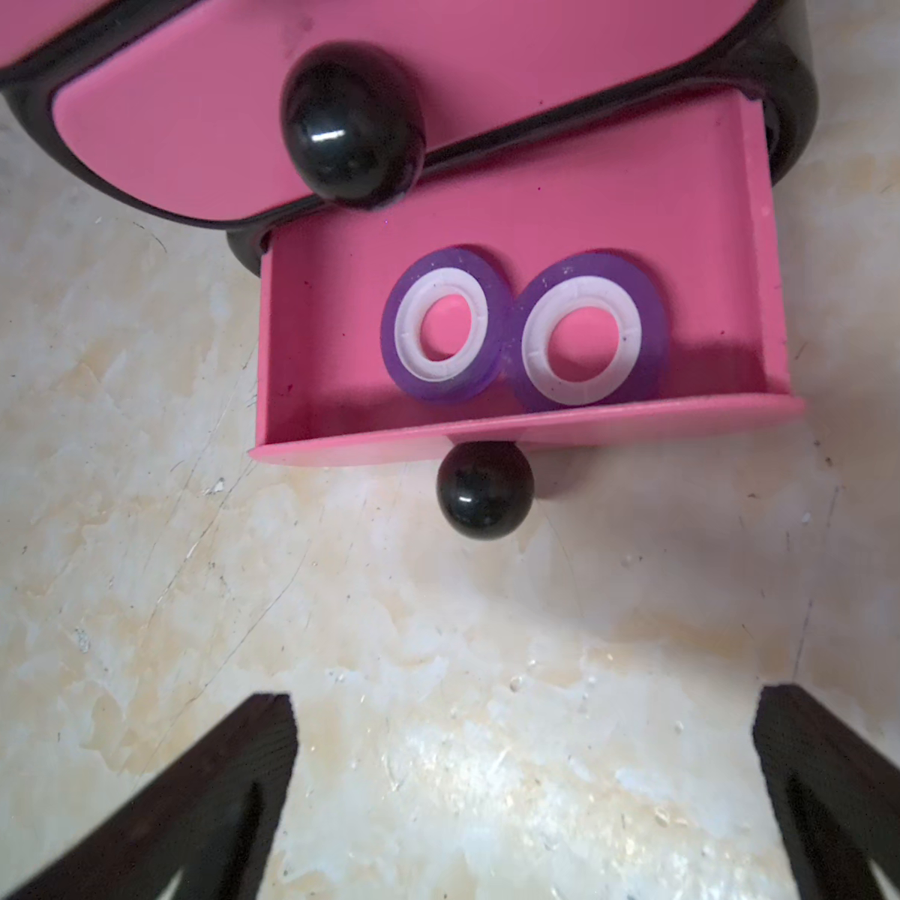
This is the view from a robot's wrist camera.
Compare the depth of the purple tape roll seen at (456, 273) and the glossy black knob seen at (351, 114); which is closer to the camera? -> glossy black knob
